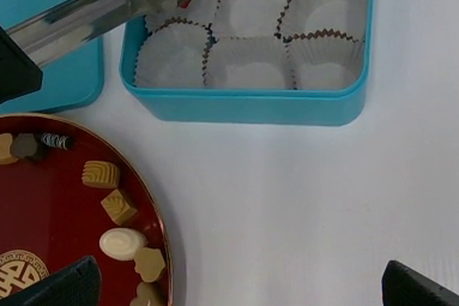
Q1. Along the gripper's forward direction, how far do the fingertips have left to the red plate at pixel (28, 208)?
A: 0.063 metres B: 0.037 metres C: 0.184 metres D: 0.108 metres
A1. C

Q2. Along the gripper's forward direction, how far do the fingertips have left to the teal box at pixel (193, 106)?
A: 0.669 metres B: 0.377 metres C: 0.213 metres
A2. C

Q3. Checking alignment with the red plate: does the arm go left or right?
A: left B: right
A3. A

Q4. I need to center on the teal box at pixel (193, 106). Shift left or right?
A: left B: right
A4. A

